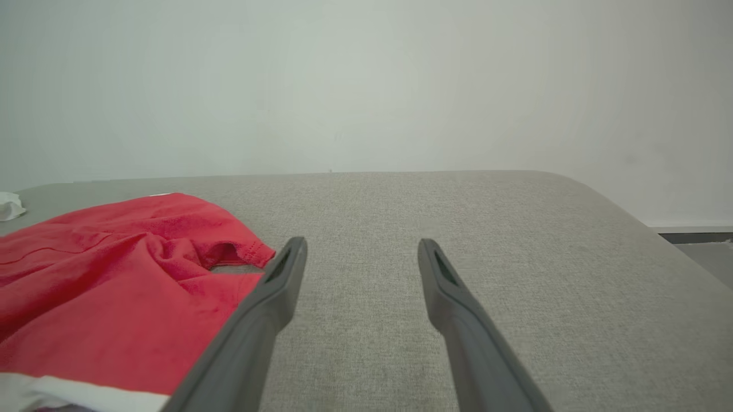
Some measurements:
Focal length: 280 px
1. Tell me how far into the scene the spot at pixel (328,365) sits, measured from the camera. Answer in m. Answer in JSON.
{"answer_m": 0.172}
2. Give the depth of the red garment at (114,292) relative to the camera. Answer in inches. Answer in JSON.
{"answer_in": 7.5}
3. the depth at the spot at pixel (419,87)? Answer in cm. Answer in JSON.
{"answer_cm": 61.2}
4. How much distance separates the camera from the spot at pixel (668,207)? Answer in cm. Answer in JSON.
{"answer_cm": 75.2}
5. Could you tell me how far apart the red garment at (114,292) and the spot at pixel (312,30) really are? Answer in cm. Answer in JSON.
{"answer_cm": 56.6}
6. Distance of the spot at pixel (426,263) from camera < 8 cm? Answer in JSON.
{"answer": false}
